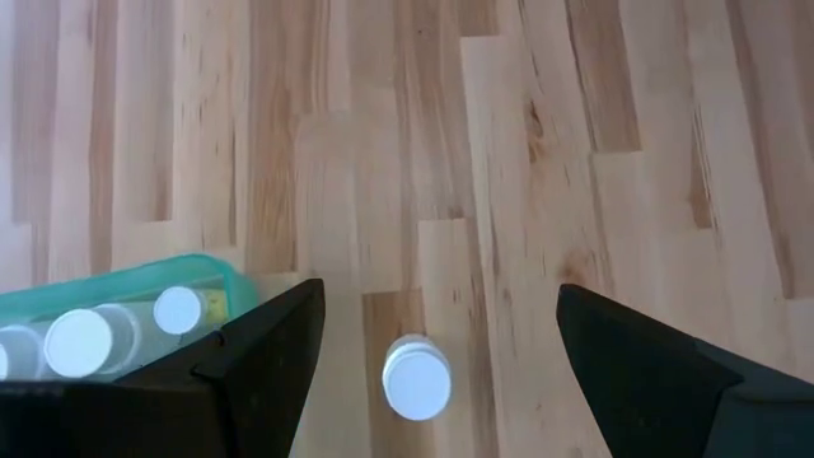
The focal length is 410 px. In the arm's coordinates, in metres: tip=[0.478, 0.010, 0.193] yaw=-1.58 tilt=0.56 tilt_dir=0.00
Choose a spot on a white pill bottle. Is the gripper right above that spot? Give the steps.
White pill bottle: pixel (416, 377)
Spot straight below the gripper: (427, 316)
Offset right in the picture ≈ -0.008 m
Offset up in the picture ≈ -0.034 m
Picture right, in the arm's axes = (cos(yaw), sin(yaw)) = (cos(-1.58), sin(-1.58)) = (-0.009, -1.000)
Picture up, in the arm's axes = (-sin(yaw), cos(yaw)) = (1.000, -0.009)
Move = offset right × picture right + offset up × picture up = -0.008 × (-0.009, -1.000) + (-0.034) × (1.000, -0.009) = (-0.034, 0.008) m
Target = tip + move = (0.478, 0.010) + (-0.034, 0.008) = (0.444, 0.018) m
Length of the move = √((-0.034)² + 0.008²) = 0.035 m
Lined up (within 0.02 m)? 0.035 ≥ 0.02, so no
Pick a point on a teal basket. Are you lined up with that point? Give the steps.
Teal basket: pixel (121, 295)
Spot straight below the gripper: (427, 316)
Offset right in the picture ≈ -0.179 m
Offset up in the picture ≈ 0.009 m
Picture right, in the arm's axes = (cos(yaw), sin(yaw)) = (cos(-1.58), sin(-1.58)) = (-0.009, -1.000)
Picture up, in the arm's axes = (-sin(yaw), cos(yaw)) = (1.000, -0.009)
Move = offset right × picture right + offset up × picture up = -0.179 × (-0.009, -1.000) + 0.009 × (1.000, -0.009) = (0.011, 0.179) m
Target = tip + move = (0.478, 0.010) + (0.011, 0.179) = (0.489, 0.189) m
Length of the move = √(0.011² + 0.179²) = 0.179 m
Lined up (within 0.02 m)? 0.179 ≥ 0.02, so no
